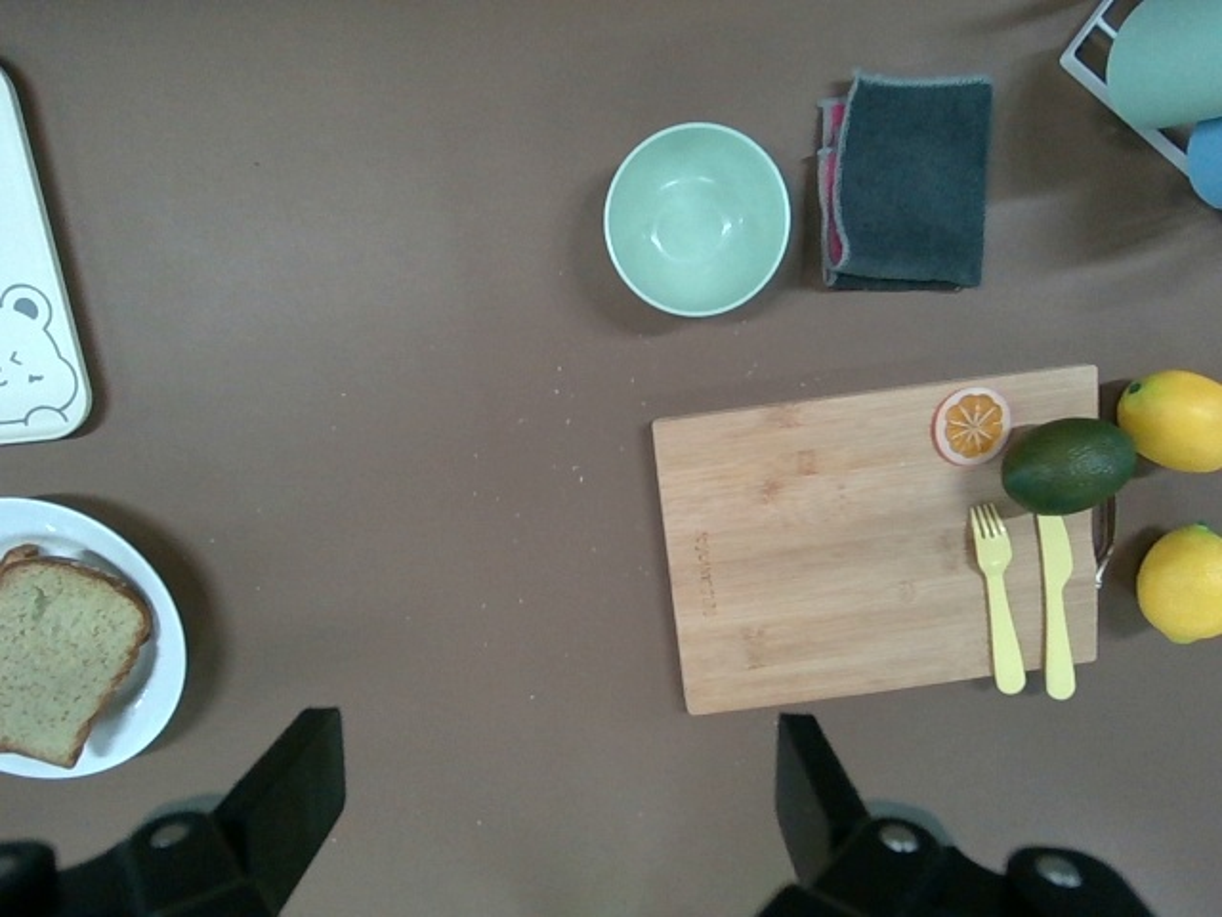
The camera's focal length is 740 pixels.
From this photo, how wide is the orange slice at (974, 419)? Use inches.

2.2 in

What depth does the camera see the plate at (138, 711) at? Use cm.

56.7 cm

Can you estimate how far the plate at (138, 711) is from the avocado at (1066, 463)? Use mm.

706 mm

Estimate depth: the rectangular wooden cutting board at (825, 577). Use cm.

56.7 cm

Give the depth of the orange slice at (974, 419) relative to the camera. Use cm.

54.0 cm

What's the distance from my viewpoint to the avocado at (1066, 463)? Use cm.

49.7 cm

